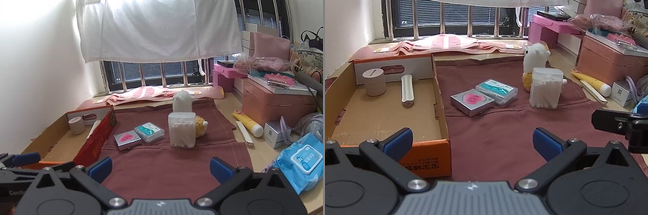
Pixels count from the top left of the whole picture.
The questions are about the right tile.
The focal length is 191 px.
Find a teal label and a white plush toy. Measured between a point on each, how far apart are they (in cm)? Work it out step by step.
Teal label: pixel (497, 90), depth ≈ 41.9 cm
White plush toy: pixel (535, 56), depth ≈ 42.3 cm
Gap across the image ≈ 12.1 cm
Depth gap = 42.3 − 41.9 = 0.4 cm
Straight-line distance = √(gap across the image² + depth gap²) = √(12.1² + 0.4²) = 12.1 cm
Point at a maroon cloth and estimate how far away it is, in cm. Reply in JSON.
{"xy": [500, 127], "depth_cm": 34.0}
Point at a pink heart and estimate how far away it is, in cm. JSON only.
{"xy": [472, 101], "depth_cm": 38.9}
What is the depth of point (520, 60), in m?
0.621
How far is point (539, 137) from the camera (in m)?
0.121
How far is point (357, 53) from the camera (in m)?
0.689
